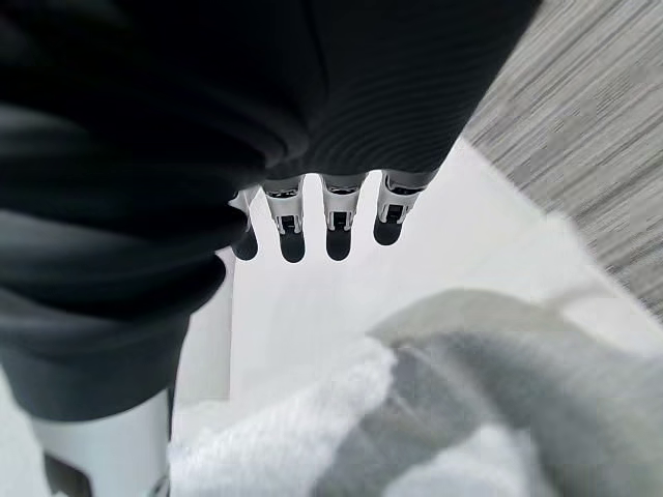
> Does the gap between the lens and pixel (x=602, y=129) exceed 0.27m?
Yes.
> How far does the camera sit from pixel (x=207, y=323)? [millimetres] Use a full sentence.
The z-distance from the camera to pixel (x=207, y=323) is 605mm.
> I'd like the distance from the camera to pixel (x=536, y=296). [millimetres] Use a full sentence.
The z-distance from the camera to pixel (x=536, y=296) is 276mm.
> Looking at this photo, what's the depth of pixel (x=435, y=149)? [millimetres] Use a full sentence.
Pixel (x=435, y=149) sits 84mm from the camera.
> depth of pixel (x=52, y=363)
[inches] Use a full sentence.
The camera sees pixel (x=52, y=363) at a depth of 2.0in.
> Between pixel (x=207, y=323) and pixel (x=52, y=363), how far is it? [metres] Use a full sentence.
Going straight from pixel (x=52, y=363) to pixel (x=207, y=323) covers 0.583m.
